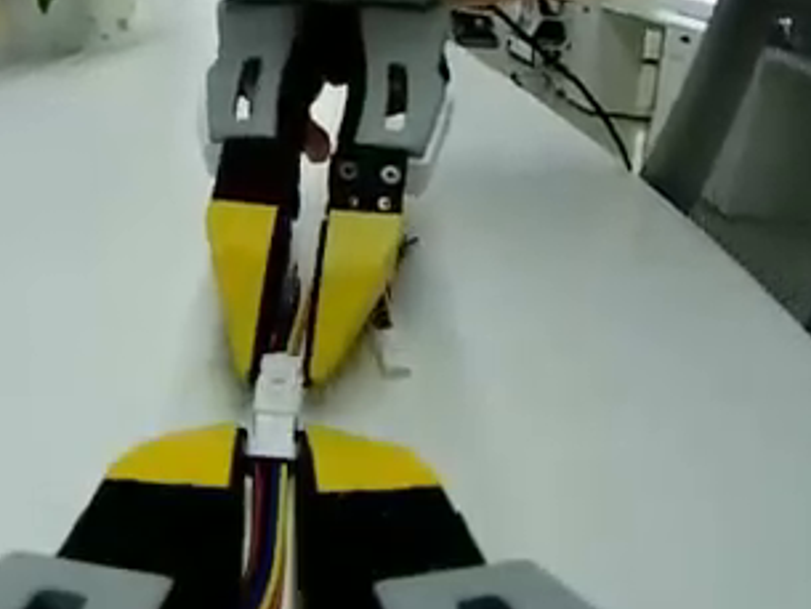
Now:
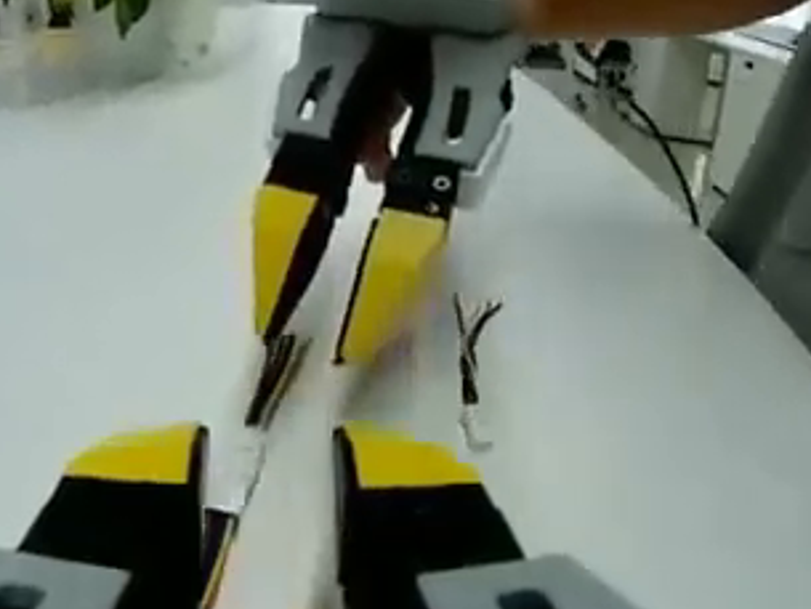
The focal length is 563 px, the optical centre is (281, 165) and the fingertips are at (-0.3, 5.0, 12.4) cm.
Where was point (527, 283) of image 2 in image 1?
[474, 256]
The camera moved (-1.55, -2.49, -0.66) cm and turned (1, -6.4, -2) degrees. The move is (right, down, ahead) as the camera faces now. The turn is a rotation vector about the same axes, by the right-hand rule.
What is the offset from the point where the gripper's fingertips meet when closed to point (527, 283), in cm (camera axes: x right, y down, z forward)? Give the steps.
In image 1: (474, 256)
Lens distortion: too large to triangulate
Estimated depth ≈ 26.2 cm
Right of the camera ≈ 12.5 cm
Down from the camera ≈ 6.0 cm
From the fingertips = (right, down, depth) - fingertips = (12.5, 6.0, 26.2) - (-0.3, 5.0, 12.4) = (12.8, 1.0, 13.8) cm
Would closing now pinch that exact spot? no
